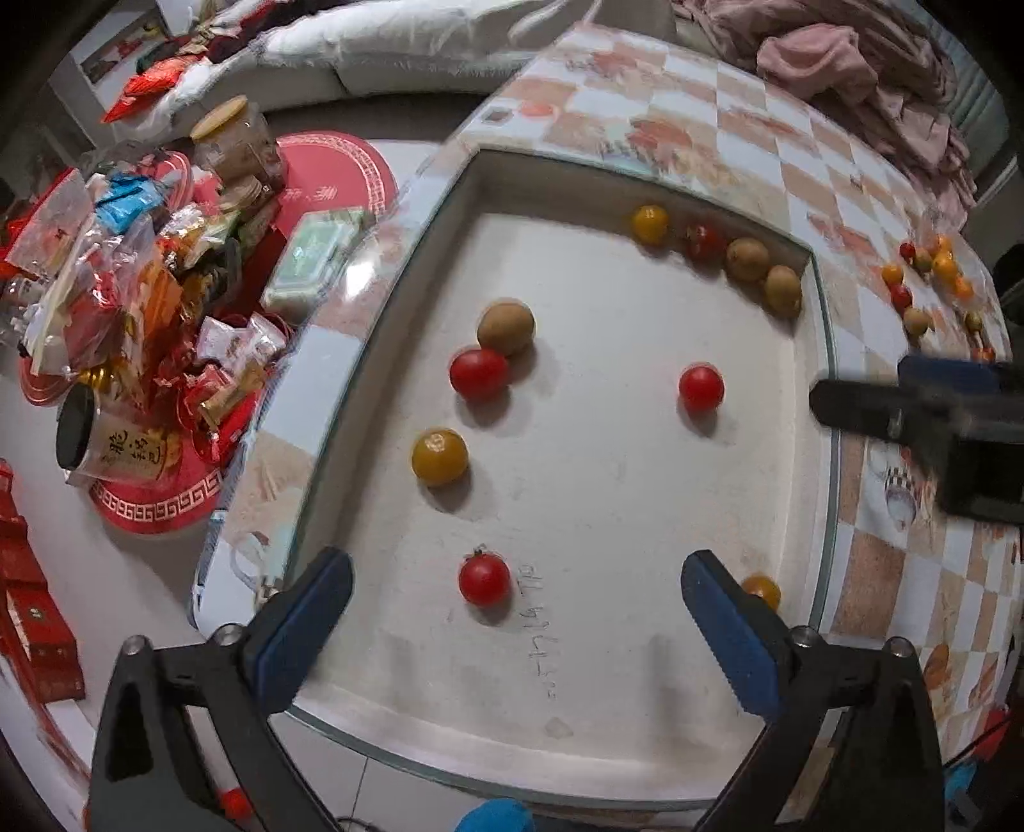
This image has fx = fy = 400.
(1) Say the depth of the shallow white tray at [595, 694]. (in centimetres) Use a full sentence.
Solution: The camera is separated from the shallow white tray at [595, 694] by 13.7cm.
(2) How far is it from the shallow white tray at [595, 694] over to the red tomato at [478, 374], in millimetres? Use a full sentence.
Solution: Measured in 3D, the distance from the shallow white tray at [595, 694] to the red tomato at [478, 374] is 142mm.
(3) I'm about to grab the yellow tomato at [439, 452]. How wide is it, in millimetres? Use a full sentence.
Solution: The yellow tomato at [439, 452] is approximately 22mm in width.
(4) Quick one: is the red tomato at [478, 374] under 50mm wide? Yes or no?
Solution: yes
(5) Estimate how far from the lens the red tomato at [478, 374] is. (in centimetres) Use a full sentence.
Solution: In this image, the depth of the red tomato at [478, 374] is roughly 15.6cm.
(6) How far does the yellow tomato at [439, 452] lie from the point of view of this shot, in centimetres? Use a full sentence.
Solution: The yellow tomato at [439, 452] sits 14.5cm from the camera.
